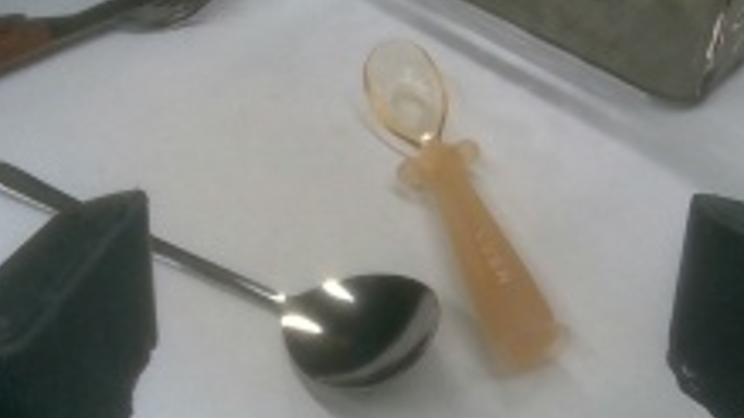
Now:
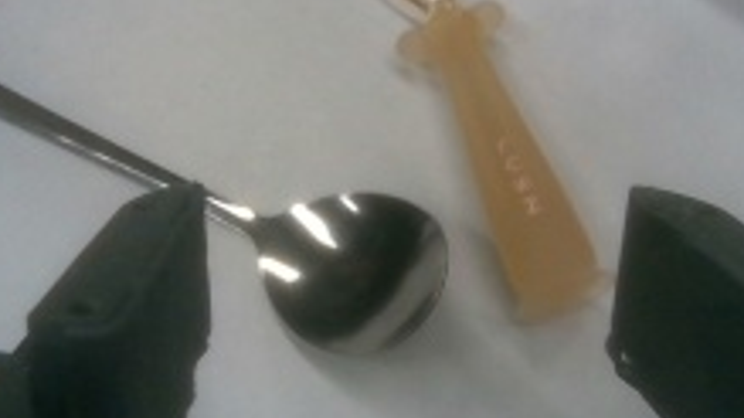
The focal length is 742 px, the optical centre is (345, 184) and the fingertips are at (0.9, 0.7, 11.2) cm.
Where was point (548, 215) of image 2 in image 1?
[516, 284]
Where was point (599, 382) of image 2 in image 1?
out of view
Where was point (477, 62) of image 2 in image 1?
[460, 182]
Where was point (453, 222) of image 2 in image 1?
[443, 299]
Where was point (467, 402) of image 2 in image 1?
out of view
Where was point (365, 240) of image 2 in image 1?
[372, 302]
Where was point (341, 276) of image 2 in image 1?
[349, 327]
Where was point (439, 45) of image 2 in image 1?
[430, 171]
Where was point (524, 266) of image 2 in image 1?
[497, 323]
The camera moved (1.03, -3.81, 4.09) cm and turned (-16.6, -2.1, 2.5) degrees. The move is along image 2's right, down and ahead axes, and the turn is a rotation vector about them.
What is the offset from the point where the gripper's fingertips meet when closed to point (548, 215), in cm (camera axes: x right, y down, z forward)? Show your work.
In image 1: (516, 284)
Lens distortion: small
Without the rotation = (516, 284) rotated by (16.6, 2.1, -2.5) degrees = (545, 59)
Disparity in y = 59 - 215 = -156 px
Pixels from centre = 59 - 184 = -125 px
Depth = (focal length * move down - pixels from centre * move ahead) / disparity = (742 * (-3.81) - (-125) * 4.09) / (-156) = (-2827.02 - (-511.25)) / (-156) = -2315.77 / (-156) = 14.8 cm
Right of the camera = (x - centre x) * depth / focal length = (548 - 345) * 14.8 / 742 = 4.0 cm
Down from the camera = (y - centre y) * depth / focal length = (215 - 184) * 14.8 / 742 = 0.6 cm
Offset = (right, down, depth) - fingertips = (4.0, 0.6, 14.8) - (0.9, 0.7, 11.2) = (3.1, -0.1, 3.6) cm
Between the fingers? no
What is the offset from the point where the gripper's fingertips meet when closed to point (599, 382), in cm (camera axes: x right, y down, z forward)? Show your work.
In image 1: out of view, so can't triangulate
Depth by eye ~ 15.0 cm
Right of the camera = (x - centre x) * depth / focal length = (599 - 345) * 15.0 / 742 = 5.1 cm
Down from the camera = (y - centre y) * depth / focal length = (382 - 184) * 15.0 / 742 = 4.0 cm
Offset = (right, down, depth) - fingertips = (5.1, 4.0, 15.0) - (0.9, 0.7, 11.2) = (4.2, 3.3, 3.8) cm
Between the fingers? no
